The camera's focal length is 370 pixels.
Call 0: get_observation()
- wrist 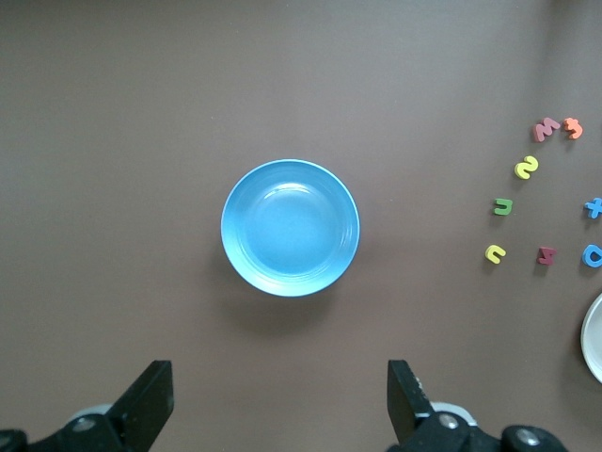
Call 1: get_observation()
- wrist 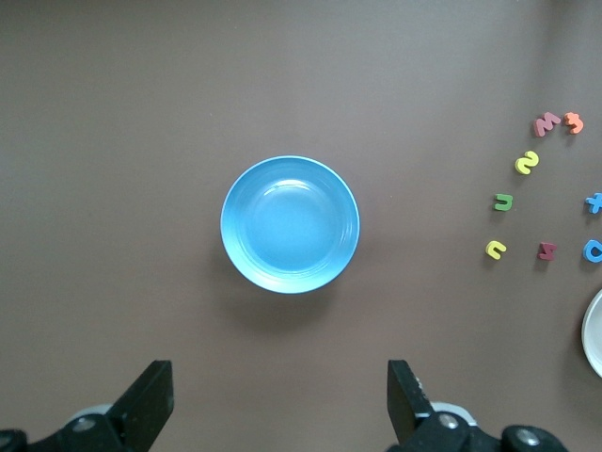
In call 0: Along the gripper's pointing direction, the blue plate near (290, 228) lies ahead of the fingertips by 37.9 centimetres.
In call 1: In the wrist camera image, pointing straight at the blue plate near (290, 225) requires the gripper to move up.
